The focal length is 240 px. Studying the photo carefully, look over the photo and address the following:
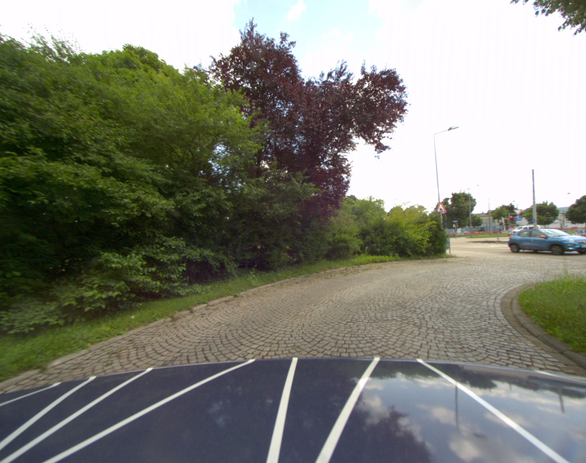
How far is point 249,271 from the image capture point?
33.7 feet

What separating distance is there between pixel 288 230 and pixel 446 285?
6.36 metres

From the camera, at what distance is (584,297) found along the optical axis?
19.1ft

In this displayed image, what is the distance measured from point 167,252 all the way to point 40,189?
3.00 meters

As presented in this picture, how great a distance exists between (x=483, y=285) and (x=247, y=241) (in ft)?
27.7

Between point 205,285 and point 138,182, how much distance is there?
4.17 metres

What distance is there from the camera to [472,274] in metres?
10.4

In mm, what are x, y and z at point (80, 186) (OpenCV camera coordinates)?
(-3255, -678, 3758)

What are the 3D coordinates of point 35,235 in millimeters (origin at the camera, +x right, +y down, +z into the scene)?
(-4397, 75, 4185)

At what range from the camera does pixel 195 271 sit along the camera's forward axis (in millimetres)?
7524

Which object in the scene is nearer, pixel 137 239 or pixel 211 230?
pixel 137 239

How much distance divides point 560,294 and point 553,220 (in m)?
90.9

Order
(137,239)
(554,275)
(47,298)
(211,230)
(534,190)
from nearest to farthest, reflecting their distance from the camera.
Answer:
(47,298)
(137,239)
(211,230)
(554,275)
(534,190)

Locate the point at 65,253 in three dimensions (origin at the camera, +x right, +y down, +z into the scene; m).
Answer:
(-4.35, 0.42, 4.67)

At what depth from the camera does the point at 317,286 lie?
9039 millimetres

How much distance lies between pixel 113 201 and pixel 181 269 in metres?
3.36

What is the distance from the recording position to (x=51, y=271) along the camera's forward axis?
4.39m

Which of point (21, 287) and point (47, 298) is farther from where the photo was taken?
point (47, 298)

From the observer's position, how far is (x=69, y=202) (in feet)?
13.1

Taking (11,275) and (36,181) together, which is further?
(11,275)

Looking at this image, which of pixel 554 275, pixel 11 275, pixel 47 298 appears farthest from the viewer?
pixel 554 275

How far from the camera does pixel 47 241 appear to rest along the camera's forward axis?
14.3 ft

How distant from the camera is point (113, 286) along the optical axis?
4.52 meters
